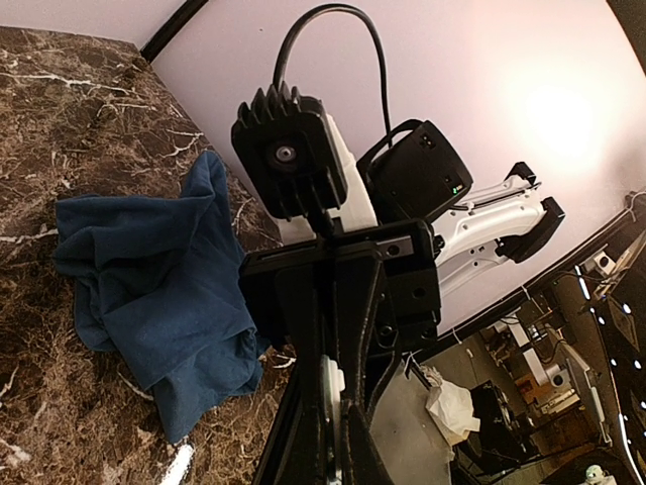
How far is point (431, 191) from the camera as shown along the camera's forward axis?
221 millimetres

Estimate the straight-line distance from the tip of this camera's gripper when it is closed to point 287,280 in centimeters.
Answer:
7.7

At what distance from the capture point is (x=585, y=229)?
63.7 centimetres

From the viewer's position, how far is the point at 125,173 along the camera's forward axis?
420 millimetres

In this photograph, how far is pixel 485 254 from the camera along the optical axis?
450mm

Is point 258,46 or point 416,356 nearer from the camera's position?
point 258,46

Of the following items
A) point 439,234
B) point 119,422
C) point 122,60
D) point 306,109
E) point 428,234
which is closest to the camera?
point 306,109

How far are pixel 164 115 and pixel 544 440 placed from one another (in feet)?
16.768

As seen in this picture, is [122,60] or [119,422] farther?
[122,60]

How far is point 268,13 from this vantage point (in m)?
0.626

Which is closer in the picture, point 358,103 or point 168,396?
point 168,396

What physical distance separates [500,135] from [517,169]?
272 millimetres

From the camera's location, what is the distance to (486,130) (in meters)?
0.624

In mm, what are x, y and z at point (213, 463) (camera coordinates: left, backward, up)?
(104, -286, -221)

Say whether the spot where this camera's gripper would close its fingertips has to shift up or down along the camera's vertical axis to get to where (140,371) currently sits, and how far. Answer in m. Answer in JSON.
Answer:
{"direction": "down", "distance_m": 0.052}

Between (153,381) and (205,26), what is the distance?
2.431 feet

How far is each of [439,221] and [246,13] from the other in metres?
0.631

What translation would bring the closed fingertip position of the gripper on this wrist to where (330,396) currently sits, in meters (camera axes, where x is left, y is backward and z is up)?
(-0.001, -0.007, 0.006)

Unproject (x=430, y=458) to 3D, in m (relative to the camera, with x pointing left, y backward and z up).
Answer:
(-0.253, -0.648, -0.489)

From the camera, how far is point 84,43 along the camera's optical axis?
1.526 ft

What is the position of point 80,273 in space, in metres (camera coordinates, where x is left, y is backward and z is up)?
(0.217, -0.264, -0.030)

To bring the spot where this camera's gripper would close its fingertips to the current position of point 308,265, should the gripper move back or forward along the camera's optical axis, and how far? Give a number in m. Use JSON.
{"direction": "forward", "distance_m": 0.069}

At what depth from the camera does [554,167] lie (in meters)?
0.612

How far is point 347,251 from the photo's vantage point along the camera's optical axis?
6.38 inches

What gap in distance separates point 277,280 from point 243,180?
63.1cm

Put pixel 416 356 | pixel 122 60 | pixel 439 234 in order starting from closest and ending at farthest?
pixel 439 234
pixel 122 60
pixel 416 356

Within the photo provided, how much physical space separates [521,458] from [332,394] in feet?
13.884
